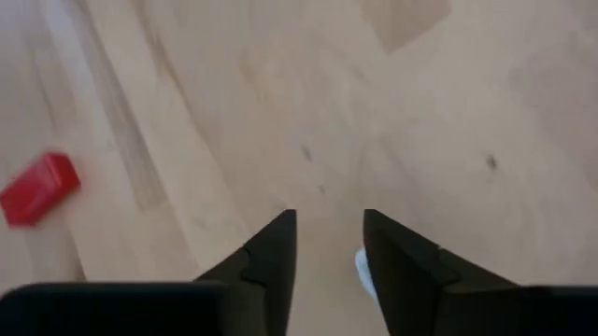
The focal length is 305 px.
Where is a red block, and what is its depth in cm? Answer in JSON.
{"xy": [38, 189], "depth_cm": 23.7}
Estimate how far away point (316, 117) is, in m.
0.20
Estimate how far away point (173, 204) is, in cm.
22.3
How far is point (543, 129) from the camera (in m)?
0.17
